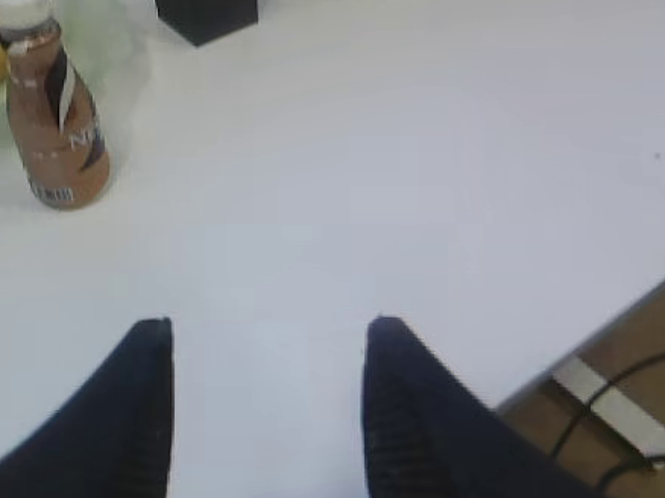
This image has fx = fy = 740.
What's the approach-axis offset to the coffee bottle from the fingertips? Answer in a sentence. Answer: The coffee bottle is 35.8 cm ahead.
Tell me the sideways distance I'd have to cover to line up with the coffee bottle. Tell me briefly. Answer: Close to 13.4 cm to the left.
